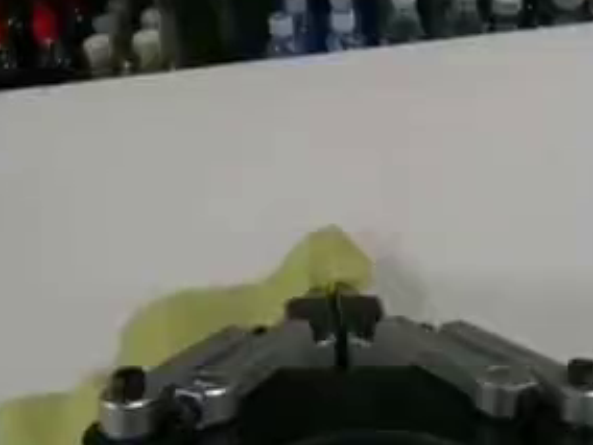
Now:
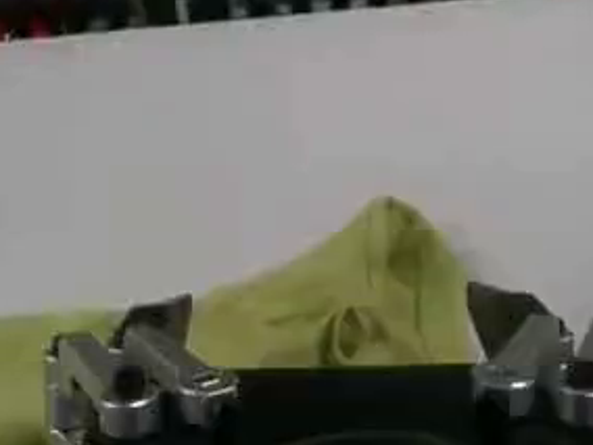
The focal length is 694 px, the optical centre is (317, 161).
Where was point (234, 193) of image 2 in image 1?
out of view
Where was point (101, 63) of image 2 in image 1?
[89, 147]
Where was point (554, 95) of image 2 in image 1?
out of view
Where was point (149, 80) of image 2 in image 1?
[167, 190]
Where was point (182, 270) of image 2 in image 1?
out of view
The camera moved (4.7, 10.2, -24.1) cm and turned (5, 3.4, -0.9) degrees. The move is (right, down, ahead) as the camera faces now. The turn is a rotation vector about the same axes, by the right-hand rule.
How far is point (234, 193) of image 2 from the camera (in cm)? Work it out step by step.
In image 1: out of view, so can't triangulate
Estimated depth ≈ 40.4 cm
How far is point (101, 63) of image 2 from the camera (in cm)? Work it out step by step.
In image 1: (89, 147)
Lens distortion: small
Corrected for the turn = (89, 147) rotated by (-5, -3.4, 0.9) degrees = (42, 204)
Shift in y = 204 - 63 = 141 px
Pixels from centre = 204 - 161 = 43 px
Depth = (focal length * move down - pixels from centre * move ahead) / shift = (694 * 10.2 - 43 * (-24.1)) / 141 = (7078.8 - (-1036.3)) / 141 = 8115.1 / 141 = 57.6 cm
